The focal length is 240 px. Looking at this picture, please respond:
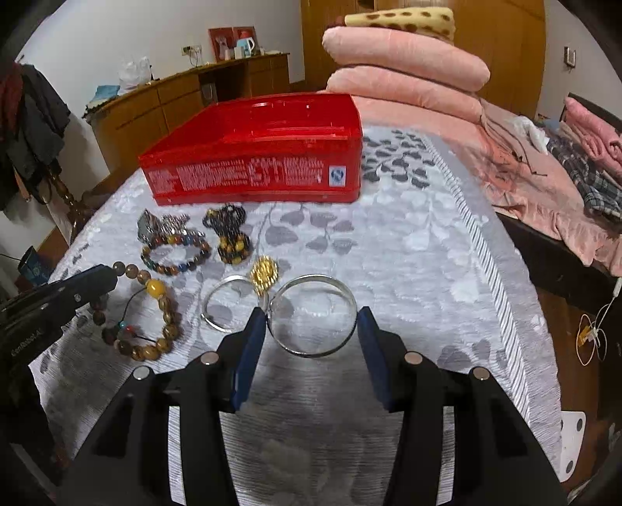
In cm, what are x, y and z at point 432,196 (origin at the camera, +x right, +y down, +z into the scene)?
(13.2, -6.4, 23.4)

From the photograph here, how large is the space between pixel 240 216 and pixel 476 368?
8.44 inches

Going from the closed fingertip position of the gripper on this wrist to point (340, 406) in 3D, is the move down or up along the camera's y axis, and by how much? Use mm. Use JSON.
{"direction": "down", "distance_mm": 46}

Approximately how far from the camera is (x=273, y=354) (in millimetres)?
135

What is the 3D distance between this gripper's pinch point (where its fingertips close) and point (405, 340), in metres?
0.060

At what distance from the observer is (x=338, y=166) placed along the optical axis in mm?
199

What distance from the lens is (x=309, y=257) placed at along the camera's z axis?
0.606 feet

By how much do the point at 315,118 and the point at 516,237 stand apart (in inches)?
26.68

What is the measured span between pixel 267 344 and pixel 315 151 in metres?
0.155

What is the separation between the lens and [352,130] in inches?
13.93

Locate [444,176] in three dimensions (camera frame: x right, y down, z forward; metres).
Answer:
(0.172, -0.103, 0.265)

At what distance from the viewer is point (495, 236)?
0.191 m

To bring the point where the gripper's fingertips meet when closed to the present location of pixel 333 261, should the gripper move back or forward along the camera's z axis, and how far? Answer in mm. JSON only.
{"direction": "forward", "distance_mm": 52}

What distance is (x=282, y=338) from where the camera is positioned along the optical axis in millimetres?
142

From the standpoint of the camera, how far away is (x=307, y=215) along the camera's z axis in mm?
219

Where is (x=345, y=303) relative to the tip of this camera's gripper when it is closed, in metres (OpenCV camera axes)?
(0.021, -0.005, 0.028)

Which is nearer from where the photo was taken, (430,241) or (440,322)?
(440,322)

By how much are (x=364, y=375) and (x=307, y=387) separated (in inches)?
1.31

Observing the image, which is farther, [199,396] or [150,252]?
[150,252]

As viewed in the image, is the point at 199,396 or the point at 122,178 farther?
the point at 122,178

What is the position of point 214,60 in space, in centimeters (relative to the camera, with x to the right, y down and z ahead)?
(-98.6, -197.2, 166.3)

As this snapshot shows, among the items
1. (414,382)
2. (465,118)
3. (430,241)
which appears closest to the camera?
(414,382)

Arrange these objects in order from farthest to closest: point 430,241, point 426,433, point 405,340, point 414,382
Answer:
point 430,241 > point 405,340 > point 414,382 > point 426,433

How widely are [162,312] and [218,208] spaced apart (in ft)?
0.411

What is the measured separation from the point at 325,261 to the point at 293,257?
0.081ft

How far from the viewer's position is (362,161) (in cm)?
28.8

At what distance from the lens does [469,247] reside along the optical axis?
7.25 inches
